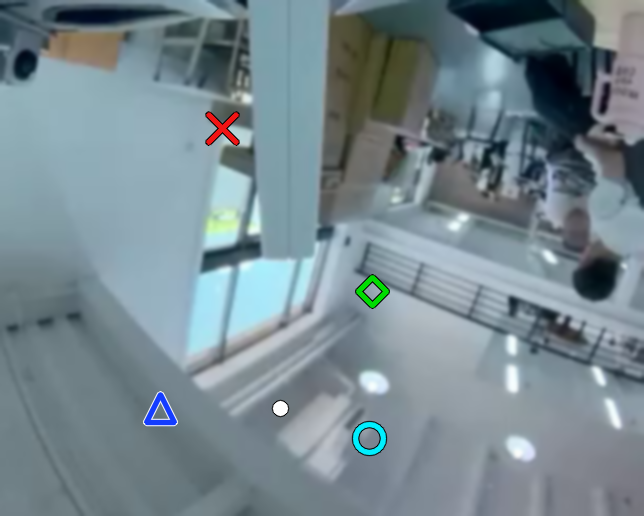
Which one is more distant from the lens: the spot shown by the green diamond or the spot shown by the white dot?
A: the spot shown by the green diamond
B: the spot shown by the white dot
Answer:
A
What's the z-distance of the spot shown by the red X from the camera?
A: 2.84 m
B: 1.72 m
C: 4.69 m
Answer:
A
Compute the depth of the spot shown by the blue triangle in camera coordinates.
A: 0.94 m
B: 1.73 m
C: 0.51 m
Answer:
B
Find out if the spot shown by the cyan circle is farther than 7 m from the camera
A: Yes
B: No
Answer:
B
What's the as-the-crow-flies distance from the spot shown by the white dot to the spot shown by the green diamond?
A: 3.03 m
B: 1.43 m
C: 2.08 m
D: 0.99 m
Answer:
A
